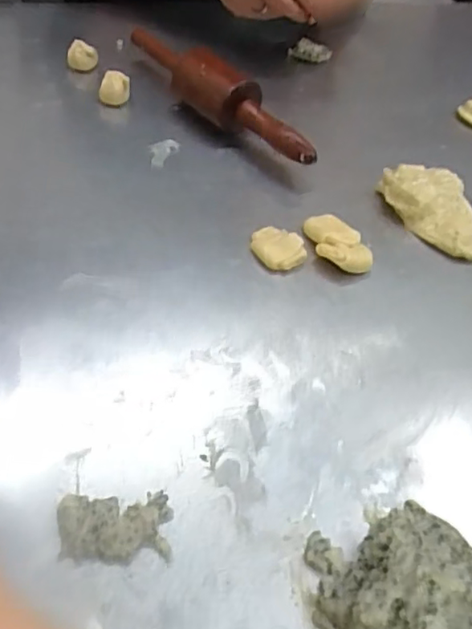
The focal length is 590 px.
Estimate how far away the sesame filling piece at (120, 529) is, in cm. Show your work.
Endpoints: (56, 519), (173, 515)
Actual size ≈ 6.8 cm
Size in pixels = sqrt((173 - 56)^2 + (519 - 515)^2) = 117 px
Distance from the camera = focal length * actual size / size in pixels = 590 * 6.8 / 117 = 34.3 cm
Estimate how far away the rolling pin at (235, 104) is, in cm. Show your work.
Endpoints: (131, 32), (316, 159)
Actual size ≈ 24.6 cm
Size in pixels = sqrt((316 - 131)^2 + (159 - 32)^2) = 224 px
Distance from the camera = focal length * actual size / size in pixels = 590 * 24.6 / 224 = 64.8 cm
